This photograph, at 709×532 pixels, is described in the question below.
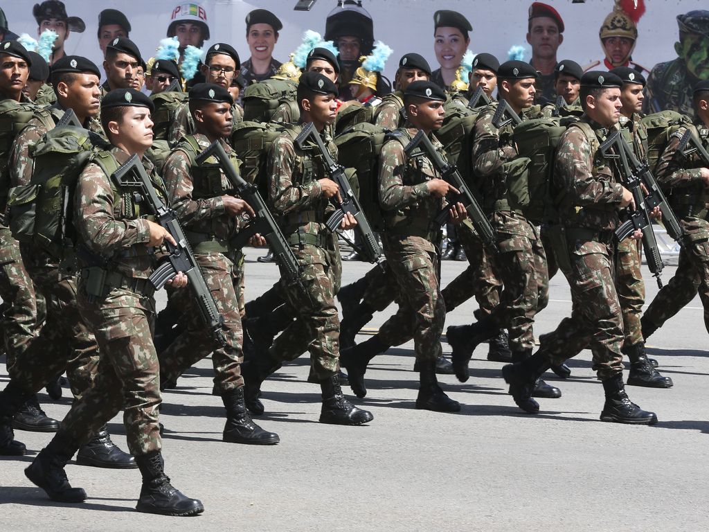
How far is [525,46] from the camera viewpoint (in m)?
37.9

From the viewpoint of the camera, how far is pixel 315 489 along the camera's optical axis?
37.5ft

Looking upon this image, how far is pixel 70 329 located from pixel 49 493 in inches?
60.1

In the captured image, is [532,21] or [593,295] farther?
[532,21]

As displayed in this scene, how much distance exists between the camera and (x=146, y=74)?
2461cm

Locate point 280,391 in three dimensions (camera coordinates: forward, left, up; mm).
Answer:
(16906, 511, -858)

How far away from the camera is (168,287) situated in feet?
50.0

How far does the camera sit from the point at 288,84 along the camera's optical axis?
20.5 m

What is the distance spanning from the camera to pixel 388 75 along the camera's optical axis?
3975cm

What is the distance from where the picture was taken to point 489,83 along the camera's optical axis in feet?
68.9

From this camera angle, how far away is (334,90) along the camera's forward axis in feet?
49.2

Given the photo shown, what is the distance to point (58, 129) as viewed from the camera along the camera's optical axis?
10953 millimetres

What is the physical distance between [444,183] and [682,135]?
11.1 ft

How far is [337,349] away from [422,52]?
2519 centimetres

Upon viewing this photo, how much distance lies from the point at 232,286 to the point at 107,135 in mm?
2508

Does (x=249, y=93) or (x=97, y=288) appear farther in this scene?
(x=249, y=93)

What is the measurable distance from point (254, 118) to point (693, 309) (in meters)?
8.04

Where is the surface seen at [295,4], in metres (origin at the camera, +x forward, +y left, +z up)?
(40.75, 0.98, 4.33)

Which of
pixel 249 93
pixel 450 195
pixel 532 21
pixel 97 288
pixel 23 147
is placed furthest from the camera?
pixel 532 21

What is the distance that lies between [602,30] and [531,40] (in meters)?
1.15

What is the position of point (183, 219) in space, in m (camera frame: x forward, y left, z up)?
(13.26, 0.92, 0.25)

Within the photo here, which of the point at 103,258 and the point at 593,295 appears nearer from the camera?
the point at 103,258

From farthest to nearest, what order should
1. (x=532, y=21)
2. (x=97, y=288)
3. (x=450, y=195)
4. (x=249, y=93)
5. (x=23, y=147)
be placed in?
(x=532, y=21) > (x=249, y=93) > (x=450, y=195) > (x=23, y=147) > (x=97, y=288)
